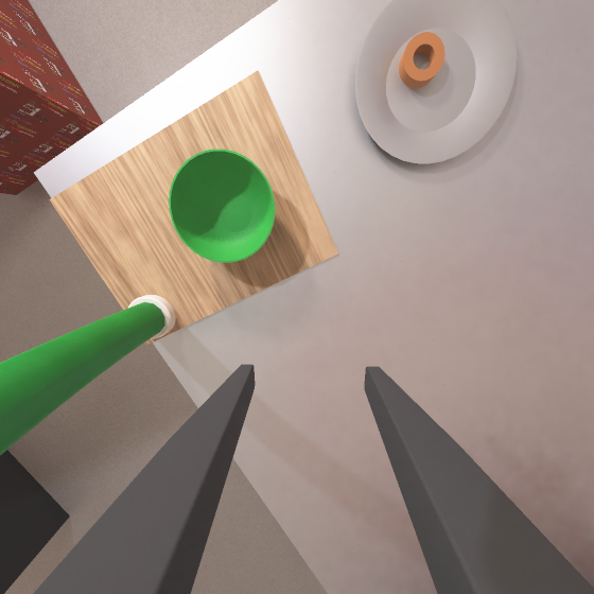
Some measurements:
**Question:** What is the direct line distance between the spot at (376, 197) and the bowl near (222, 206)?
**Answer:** 28.1 centimeters

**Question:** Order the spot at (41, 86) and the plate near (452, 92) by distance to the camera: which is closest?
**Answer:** the plate near (452, 92)

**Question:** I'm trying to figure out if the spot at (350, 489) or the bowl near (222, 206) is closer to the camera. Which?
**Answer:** the bowl near (222, 206)

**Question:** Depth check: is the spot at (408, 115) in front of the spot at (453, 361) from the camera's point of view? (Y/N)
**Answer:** Y

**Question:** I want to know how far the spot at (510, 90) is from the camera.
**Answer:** 37.1 centimeters

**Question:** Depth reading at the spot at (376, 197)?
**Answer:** 43.0 centimeters

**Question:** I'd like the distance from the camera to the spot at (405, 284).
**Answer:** 46.5 centimeters

